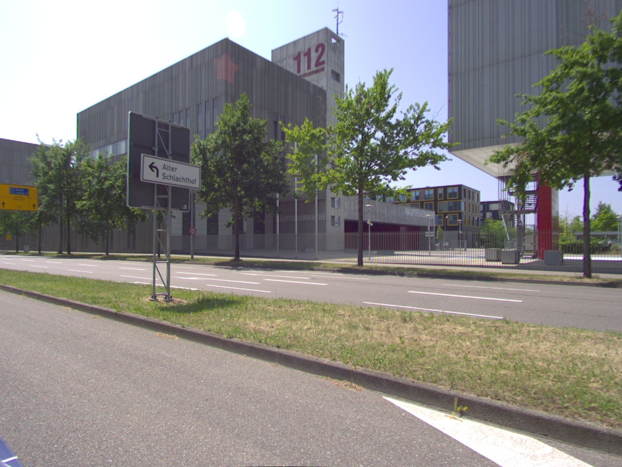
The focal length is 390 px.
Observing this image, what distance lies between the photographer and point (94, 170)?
45305 millimetres

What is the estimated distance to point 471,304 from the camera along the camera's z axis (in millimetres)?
9337

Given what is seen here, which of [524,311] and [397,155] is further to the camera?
[397,155]

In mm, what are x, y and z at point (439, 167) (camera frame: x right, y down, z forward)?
(6928, -3498, 21592)

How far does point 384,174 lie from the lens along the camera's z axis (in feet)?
72.2

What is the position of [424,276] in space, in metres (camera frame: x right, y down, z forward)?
(5.10, 1.88, 17.93)

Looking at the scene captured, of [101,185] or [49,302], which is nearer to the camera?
[49,302]

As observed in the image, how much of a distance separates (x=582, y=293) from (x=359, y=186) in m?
11.9

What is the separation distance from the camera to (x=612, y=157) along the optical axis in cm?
1585

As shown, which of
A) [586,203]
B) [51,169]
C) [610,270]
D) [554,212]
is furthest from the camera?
[51,169]

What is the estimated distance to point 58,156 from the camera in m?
43.6

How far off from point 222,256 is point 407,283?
26.8 m

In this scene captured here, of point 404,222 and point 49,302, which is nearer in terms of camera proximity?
point 49,302

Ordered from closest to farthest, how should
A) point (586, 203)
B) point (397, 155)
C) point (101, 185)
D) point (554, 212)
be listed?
point (586, 203), point (397, 155), point (554, 212), point (101, 185)

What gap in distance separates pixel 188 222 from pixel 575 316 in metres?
43.2

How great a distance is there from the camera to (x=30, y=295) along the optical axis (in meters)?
9.46

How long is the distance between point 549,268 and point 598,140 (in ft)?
29.0

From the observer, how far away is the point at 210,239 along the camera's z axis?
39.6m

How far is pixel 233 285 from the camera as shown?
1324 centimetres

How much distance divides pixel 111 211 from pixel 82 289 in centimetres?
3067

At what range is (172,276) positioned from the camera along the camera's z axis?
17295 mm

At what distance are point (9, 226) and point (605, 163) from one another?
72244 millimetres

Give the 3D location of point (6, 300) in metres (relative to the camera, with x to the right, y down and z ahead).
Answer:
(-7.62, 1.63, 9.22)
